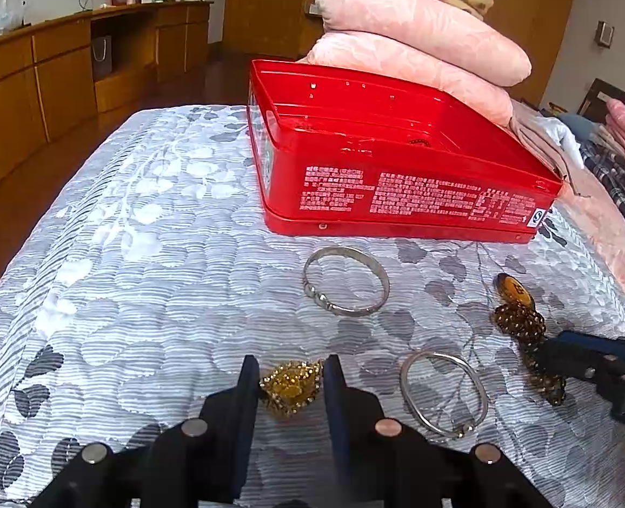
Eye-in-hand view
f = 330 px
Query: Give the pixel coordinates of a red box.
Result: (398,169)
